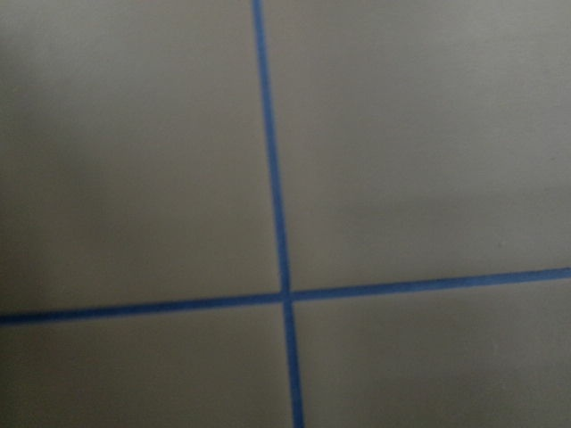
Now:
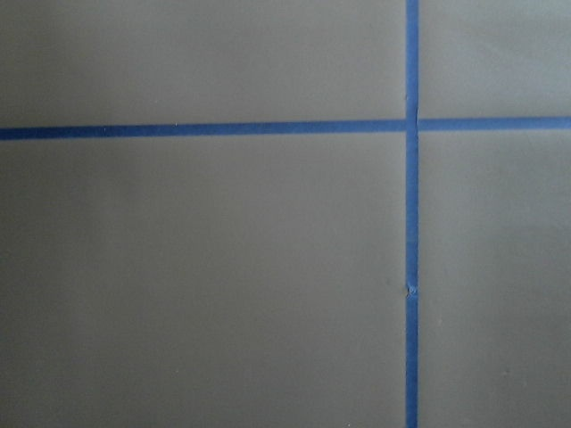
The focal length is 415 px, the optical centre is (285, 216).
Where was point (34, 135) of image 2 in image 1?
out of view
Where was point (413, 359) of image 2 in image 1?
out of view
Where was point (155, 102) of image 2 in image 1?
[60, 291]
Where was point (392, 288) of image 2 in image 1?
out of view
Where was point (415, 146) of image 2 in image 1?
[291, 315]
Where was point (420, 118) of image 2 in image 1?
[292, 290]
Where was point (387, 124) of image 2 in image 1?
[265, 297]
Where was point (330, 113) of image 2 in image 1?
[215, 291]
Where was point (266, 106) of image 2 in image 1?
[158, 289]
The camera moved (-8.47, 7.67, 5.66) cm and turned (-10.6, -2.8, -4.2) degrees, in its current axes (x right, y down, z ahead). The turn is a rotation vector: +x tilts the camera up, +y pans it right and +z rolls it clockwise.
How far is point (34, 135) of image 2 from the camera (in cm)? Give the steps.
Same point in image 1: out of view, so can't triangulate
Estimated depth: about 34.7 cm
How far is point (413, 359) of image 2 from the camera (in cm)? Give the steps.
Same point in image 1: out of view, so can't triangulate
Estimated depth: about 34.5 cm
